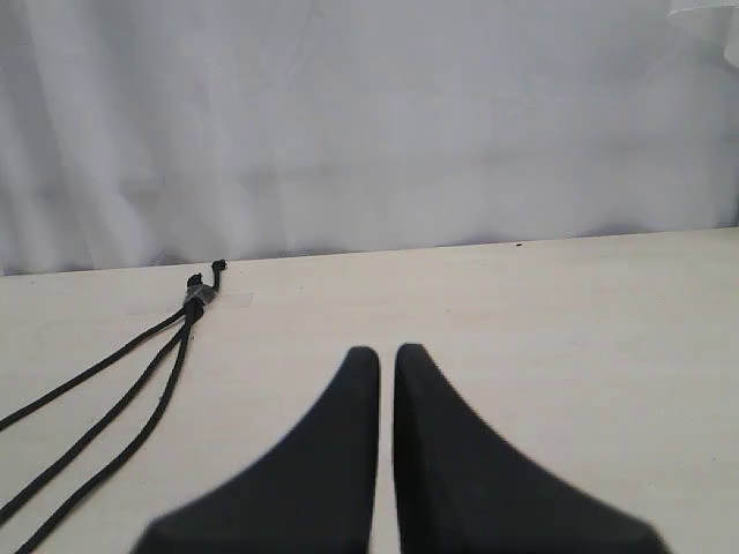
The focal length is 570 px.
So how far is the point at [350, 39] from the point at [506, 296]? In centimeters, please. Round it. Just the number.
33
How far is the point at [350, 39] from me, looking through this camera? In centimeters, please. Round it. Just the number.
63
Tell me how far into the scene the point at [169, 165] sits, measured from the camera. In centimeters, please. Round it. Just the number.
71
